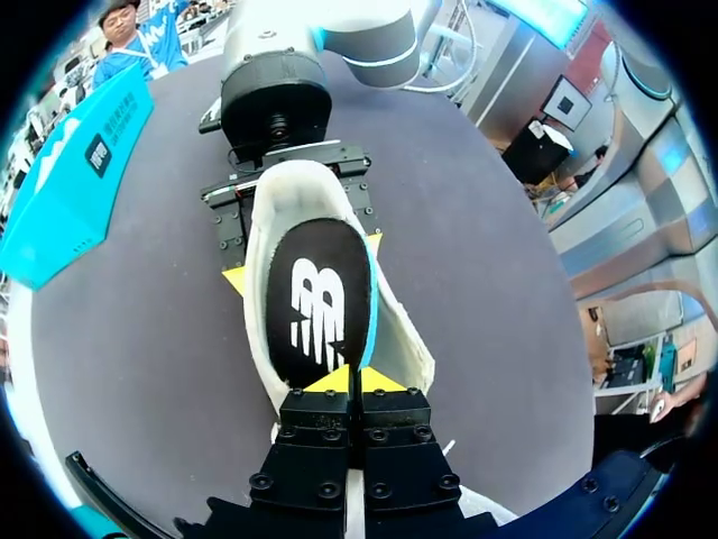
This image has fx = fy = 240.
Let me know the depth of the black insole at pixel (318, 309). No need to be exact. Answer in a sentence.
Answer: The estimated depth of the black insole at pixel (318, 309) from the camera is 115 millimetres.
which of the spot at pixel (340, 106) and the spot at pixel (341, 282) does the camera see from farther away
Answer in a sentence.
Answer: Of the pair the spot at pixel (340, 106) and the spot at pixel (341, 282), the one farther out is the spot at pixel (340, 106).
What's the straight distance from the black insole at pixel (318, 309) over to the spot at pixel (454, 418)? No need to be exact. Answer in a sentence.
Answer: The segment joining the black insole at pixel (318, 309) and the spot at pixel (454, 418) has a length of 178 millimetres.
Of the spot at pixel (454, 418) and the spot at pixel (379, 152), which lies nearer to the camera? Answer in a sentence.
Answer: When the spot at pixel (454, 418) and the spot at pixel (379, 152) are compared by distance to the camera, the closer is the spot at pixel (454, 418).
